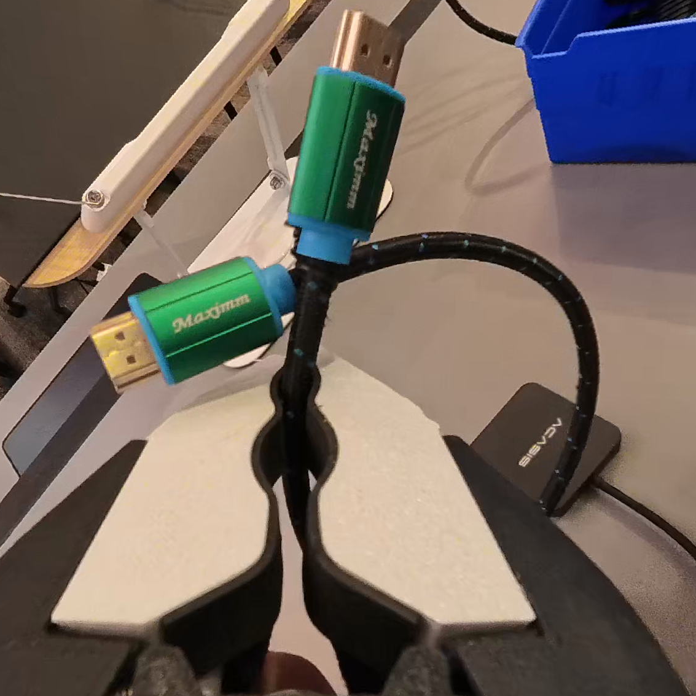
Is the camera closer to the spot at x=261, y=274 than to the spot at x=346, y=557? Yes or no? no
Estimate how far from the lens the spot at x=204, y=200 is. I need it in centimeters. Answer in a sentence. Relative to the camera, the spot at x=204, y=200 sits at a depth of 59 centimeters.
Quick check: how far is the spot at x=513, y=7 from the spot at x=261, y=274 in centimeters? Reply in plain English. Straight-line distance, the spot at x=513, y=7 to the spot at x=261, y=274: 57 centimeters.
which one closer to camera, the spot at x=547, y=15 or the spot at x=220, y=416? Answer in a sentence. Measured from the camera, the closer of the spot at x=547, y=15 and the spot at x=220, y=416 is the spot at x=220, y=416.
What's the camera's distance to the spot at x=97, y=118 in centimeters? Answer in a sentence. The camera sees the spot at x=97, y=118 at a depth of 32 centimeters.
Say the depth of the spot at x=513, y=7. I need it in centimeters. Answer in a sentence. The distance from the camera to the spot at x=513, y=7 is 54 centimeters.
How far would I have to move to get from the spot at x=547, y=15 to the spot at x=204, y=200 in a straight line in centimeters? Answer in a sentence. The Euclidean distance from the spot at x=547, y=15 to the spot at x=204, y=200 measures 38 centimeters.
